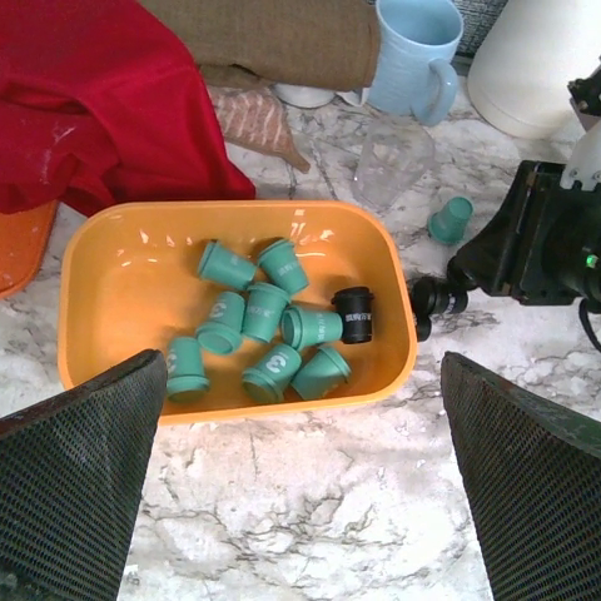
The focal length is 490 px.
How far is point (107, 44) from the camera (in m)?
0.38
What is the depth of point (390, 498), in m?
0.37
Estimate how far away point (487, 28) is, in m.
0.60
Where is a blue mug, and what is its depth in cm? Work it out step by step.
Position in the image: (422, 30)
Opposite edges: (378, 58), (450, 64)
Apparent size = √((450 − 378)² + (64 − 58)²) = 72 px
Actual size ≈ 6.9 cm
Distance from the camera = focal length × actual size ÷ apparent size = 490 × 6.9 ÷ 72 = 47.0 cm
